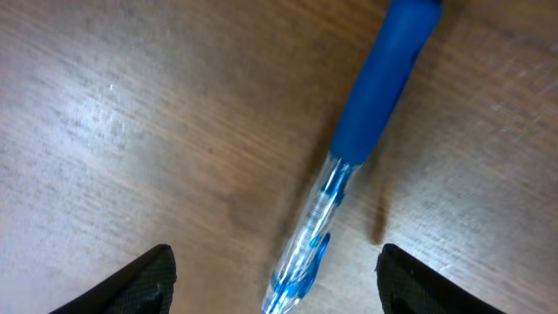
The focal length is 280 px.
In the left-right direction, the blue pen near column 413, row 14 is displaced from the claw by 0.03 meters to the right.
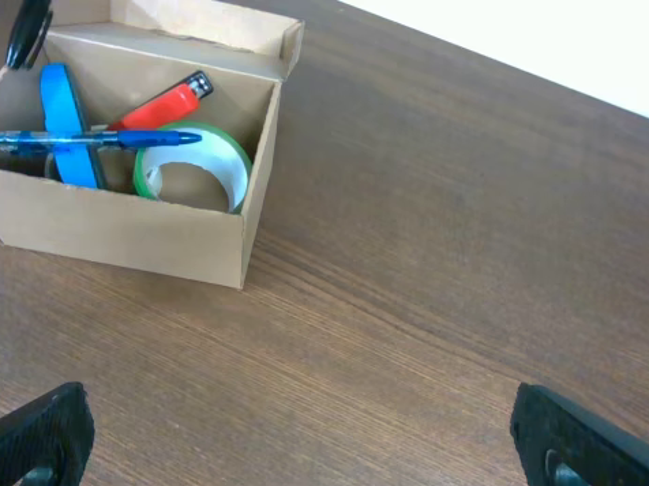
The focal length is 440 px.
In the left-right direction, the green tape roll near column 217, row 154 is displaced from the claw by 0.07 meters to the left.
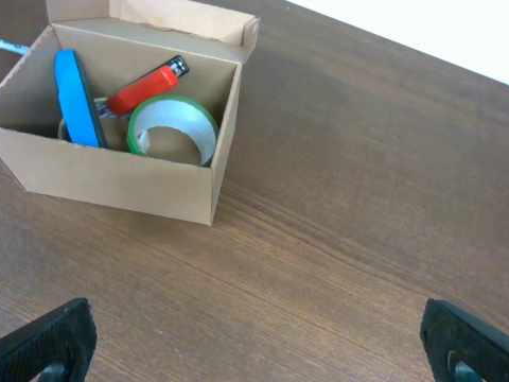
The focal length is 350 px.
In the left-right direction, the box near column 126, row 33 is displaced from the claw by 0.14 meters to the left.
